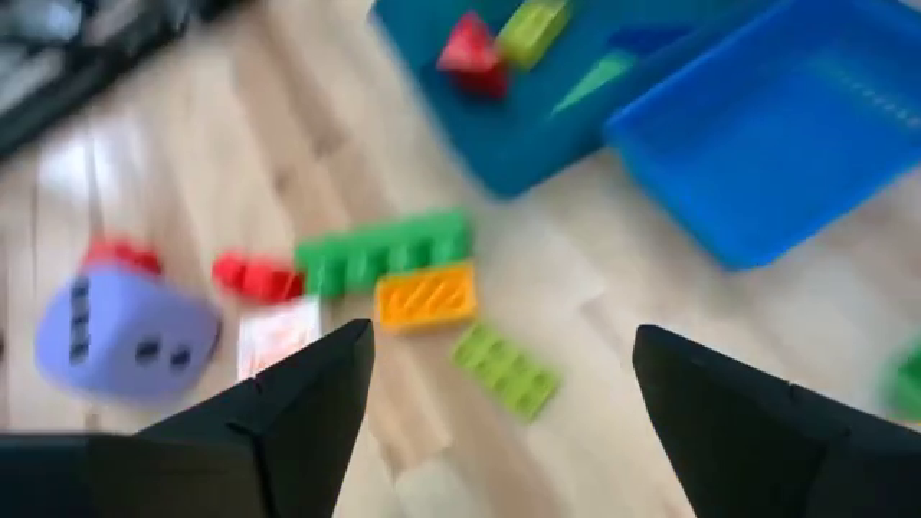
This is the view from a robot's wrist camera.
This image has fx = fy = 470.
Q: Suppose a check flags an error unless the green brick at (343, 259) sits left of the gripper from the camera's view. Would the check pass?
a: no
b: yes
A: b
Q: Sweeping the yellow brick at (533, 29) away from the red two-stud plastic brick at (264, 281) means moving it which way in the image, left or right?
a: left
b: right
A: b
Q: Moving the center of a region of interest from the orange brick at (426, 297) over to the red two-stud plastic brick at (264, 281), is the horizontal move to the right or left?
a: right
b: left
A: b
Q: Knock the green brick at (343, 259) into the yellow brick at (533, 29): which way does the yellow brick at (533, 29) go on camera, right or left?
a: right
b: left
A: a
